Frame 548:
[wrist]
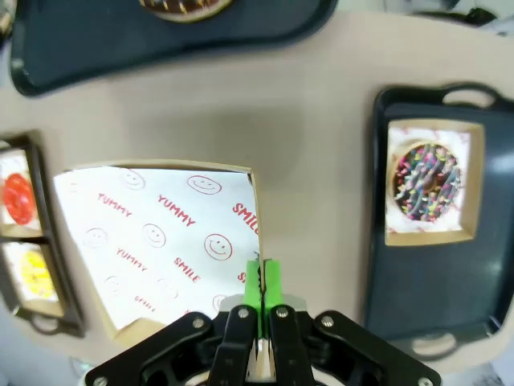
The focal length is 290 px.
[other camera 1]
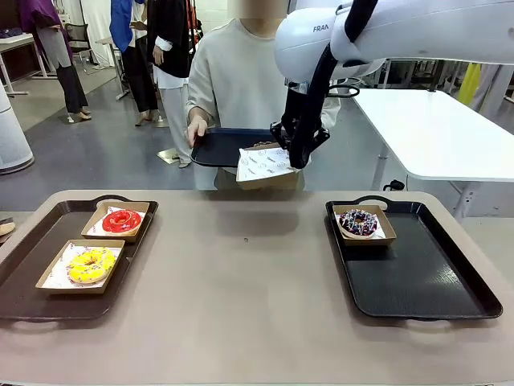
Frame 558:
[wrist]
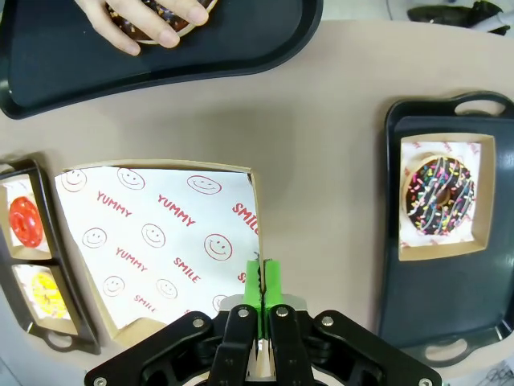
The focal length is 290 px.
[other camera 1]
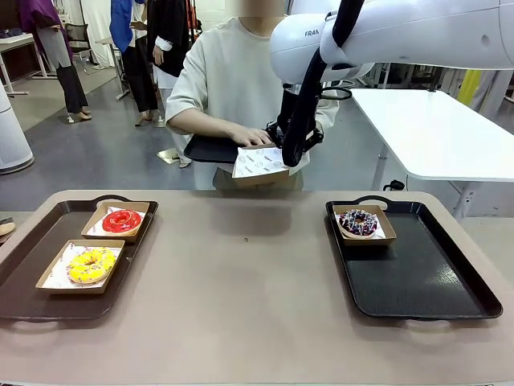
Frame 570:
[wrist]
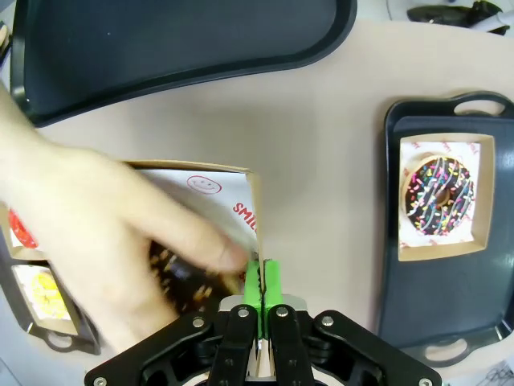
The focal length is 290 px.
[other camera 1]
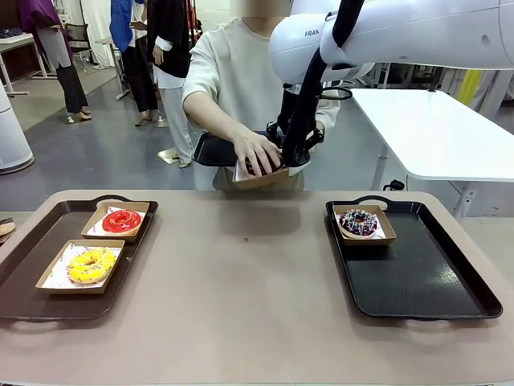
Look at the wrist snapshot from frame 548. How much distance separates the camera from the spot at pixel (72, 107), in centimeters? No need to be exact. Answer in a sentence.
As far as I can tell, the spot at pixel (72, 107) is 35 cm from the camera.

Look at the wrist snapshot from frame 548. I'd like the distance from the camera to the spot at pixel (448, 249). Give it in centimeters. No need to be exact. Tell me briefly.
The spot at pixel (448, 249) sits 35 cm from the camera.

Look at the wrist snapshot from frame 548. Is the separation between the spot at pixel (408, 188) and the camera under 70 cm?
Yes.

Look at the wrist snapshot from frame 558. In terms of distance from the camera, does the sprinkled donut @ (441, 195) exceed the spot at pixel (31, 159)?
No.

